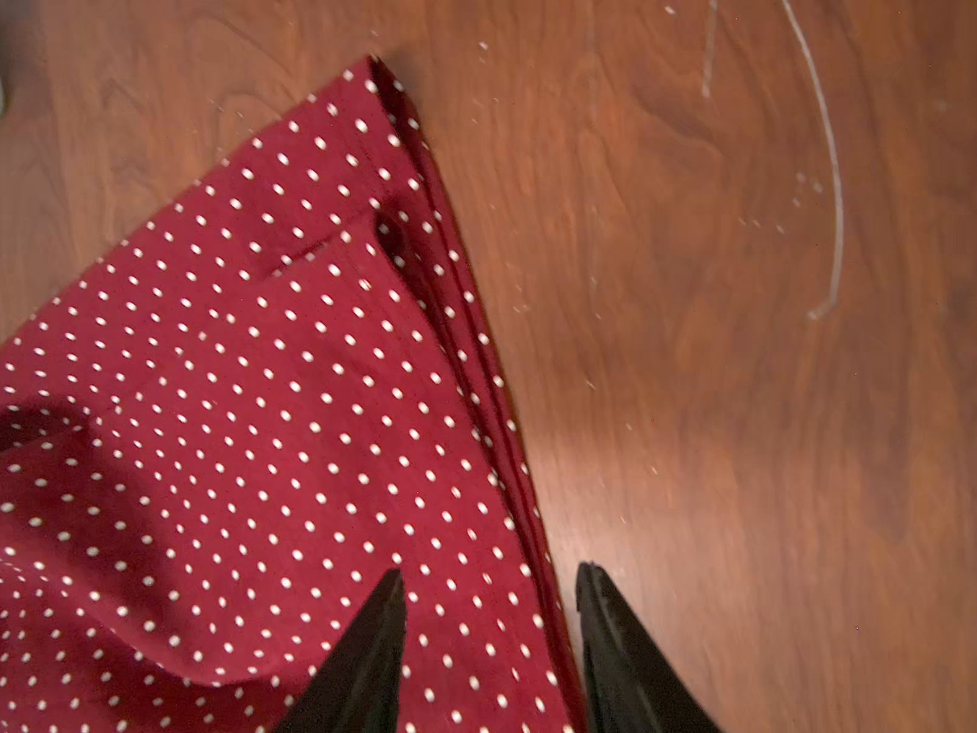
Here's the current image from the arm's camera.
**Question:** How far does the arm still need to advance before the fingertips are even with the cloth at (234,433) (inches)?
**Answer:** 3.5

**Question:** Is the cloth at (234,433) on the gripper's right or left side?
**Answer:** left

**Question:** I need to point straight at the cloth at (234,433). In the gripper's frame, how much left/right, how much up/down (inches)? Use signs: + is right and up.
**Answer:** -4.9, -0.8

